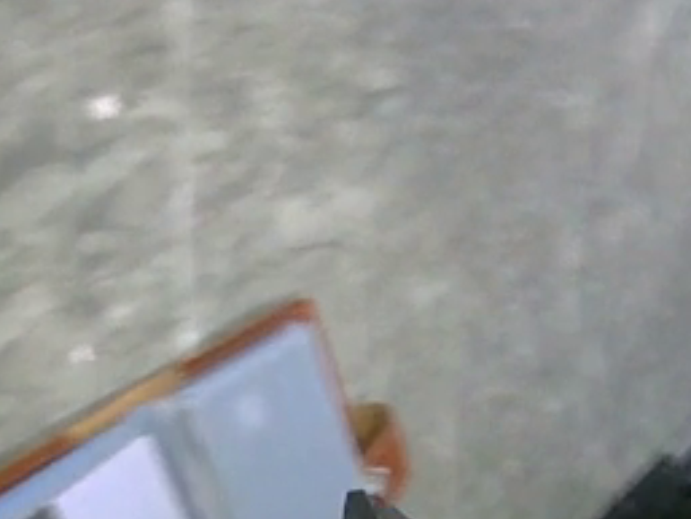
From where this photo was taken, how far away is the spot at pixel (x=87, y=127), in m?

0.285 meters

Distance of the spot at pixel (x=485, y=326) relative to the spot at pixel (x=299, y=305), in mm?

108 millimeters

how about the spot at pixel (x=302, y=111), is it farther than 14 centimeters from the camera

Yes

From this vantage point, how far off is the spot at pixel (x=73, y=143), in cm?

28.0 centimeters

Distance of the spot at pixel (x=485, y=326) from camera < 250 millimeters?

No

